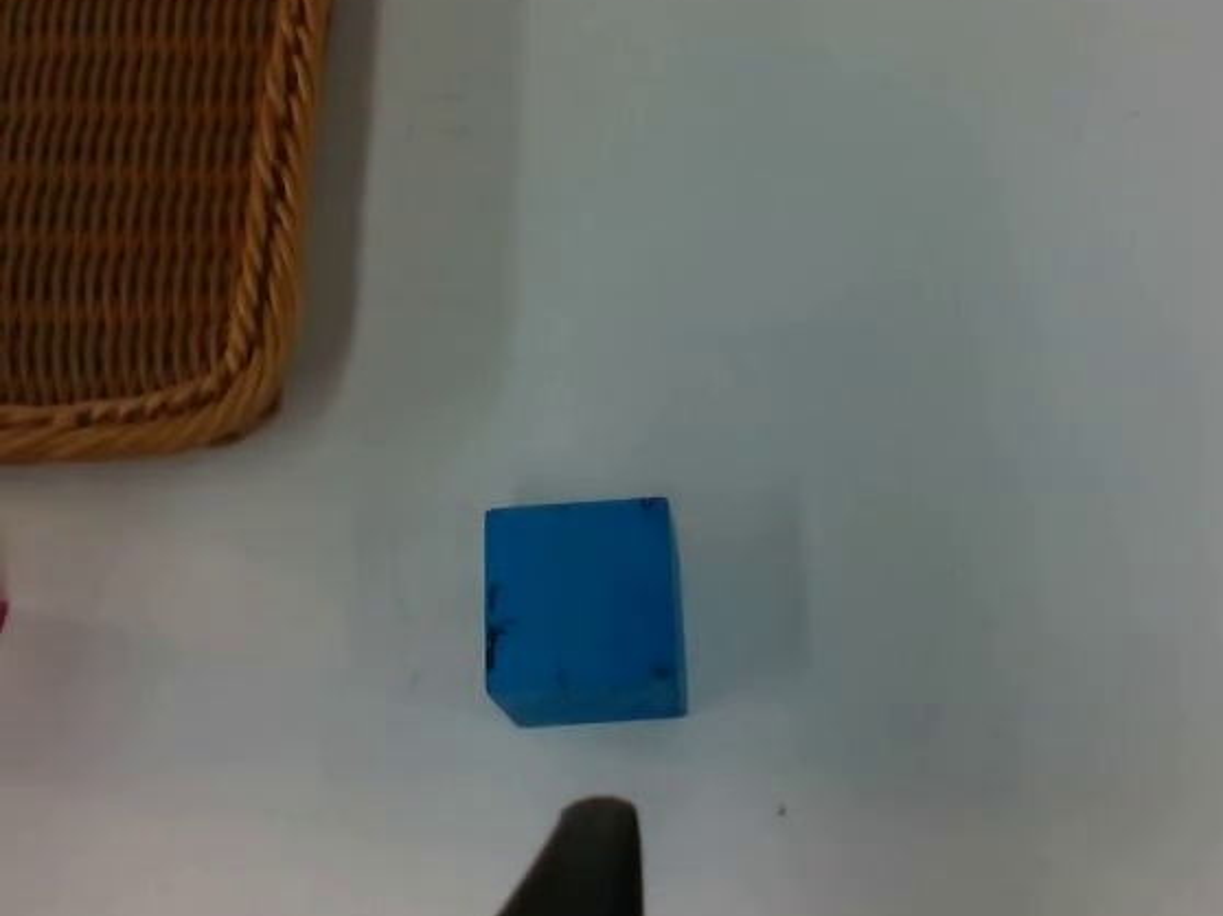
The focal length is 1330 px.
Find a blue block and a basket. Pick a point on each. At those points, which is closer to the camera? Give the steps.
Blue block: pixel (581, 575), depth ~ 34.7 cm
Basket: pixel (158, 86), depth ~ 44.7 cm
Compare the depths: 34.7 < 44.7
Answer: blue block
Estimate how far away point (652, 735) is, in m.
0.381
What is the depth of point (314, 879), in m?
0.372
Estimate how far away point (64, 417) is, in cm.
35.0
